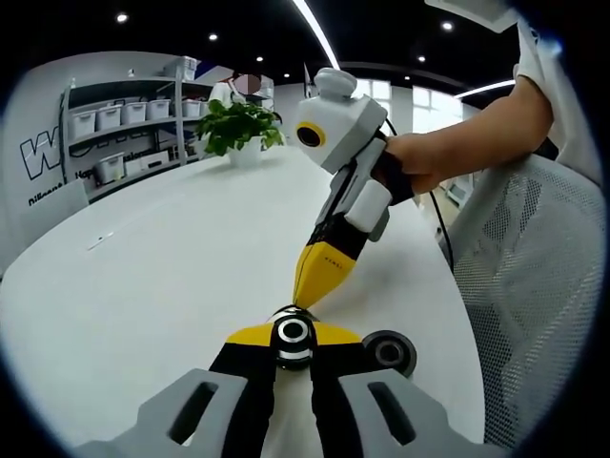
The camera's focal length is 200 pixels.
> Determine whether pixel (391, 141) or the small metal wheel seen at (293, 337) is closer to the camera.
The small metal wheel seen at (293, 337)
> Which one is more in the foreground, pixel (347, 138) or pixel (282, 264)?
Pixel (347, 138)
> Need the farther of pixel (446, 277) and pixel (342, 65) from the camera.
Pixel (342, 65)
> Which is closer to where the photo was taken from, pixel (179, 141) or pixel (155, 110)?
Pixel (155, 110)
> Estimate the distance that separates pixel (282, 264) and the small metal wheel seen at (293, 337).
10.1 centimetres
